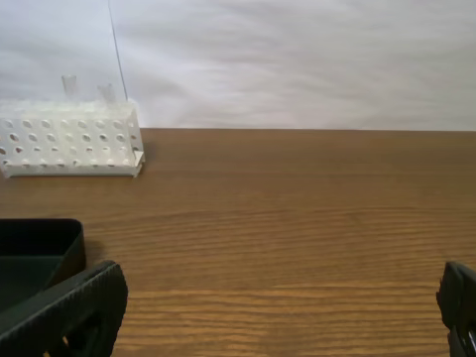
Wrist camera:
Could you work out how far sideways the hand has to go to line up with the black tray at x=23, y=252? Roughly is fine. Centering the tool tip on the black tray calls for a sideways translation of 27 cm to the left.
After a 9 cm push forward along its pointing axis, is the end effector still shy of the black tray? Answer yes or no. yes
